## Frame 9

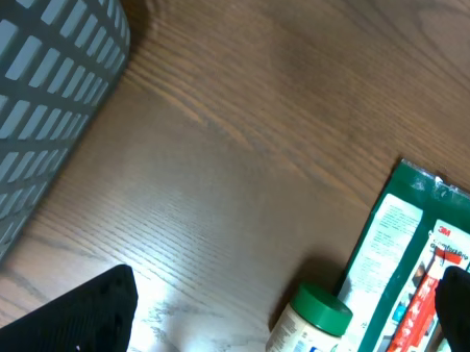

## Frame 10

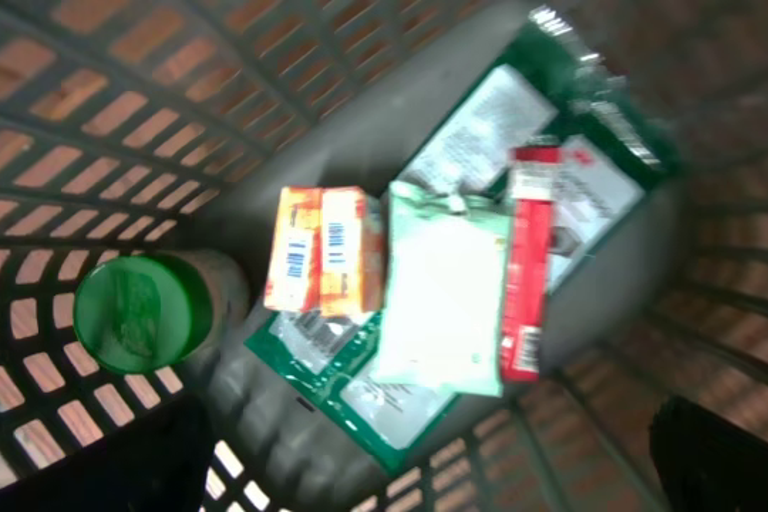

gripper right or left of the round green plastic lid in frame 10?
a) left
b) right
b
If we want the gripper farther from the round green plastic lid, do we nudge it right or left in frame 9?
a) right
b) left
b
